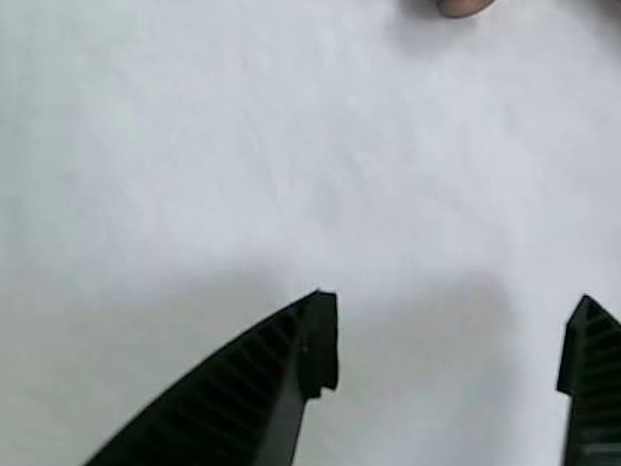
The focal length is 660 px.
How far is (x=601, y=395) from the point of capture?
95 millimetres

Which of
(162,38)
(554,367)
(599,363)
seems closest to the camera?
(599,363)

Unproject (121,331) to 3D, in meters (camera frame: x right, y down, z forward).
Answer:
(-0.040, 0.021, 0.145)

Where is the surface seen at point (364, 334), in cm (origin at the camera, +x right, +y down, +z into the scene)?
(1.1, 2.1, 13.6)

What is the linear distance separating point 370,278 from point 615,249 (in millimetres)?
51

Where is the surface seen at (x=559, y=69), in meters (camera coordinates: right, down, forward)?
(0.053, -0.035, 0.136)

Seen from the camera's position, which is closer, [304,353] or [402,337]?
[304,353]

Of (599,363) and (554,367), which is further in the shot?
(554,367)

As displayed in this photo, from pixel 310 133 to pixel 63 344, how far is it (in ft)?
0.228

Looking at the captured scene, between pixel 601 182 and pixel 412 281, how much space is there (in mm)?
44

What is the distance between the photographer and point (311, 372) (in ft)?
0.385

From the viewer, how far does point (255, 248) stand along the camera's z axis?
0.466 feet

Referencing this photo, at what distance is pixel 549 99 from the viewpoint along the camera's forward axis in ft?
0.445

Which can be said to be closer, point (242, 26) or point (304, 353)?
point (304, 353)

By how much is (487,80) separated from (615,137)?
0.029 meters

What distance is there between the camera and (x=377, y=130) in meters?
0.141

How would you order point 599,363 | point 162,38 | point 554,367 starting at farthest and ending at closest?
point 162,38 > point 554,367 > point 599,363

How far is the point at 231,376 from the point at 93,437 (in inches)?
2.10

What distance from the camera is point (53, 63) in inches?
6.08

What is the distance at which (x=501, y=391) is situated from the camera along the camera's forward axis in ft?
0.428

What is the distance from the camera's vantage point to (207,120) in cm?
14.7

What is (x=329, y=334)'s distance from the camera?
4.86 inches

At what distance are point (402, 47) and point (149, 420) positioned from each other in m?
0.092
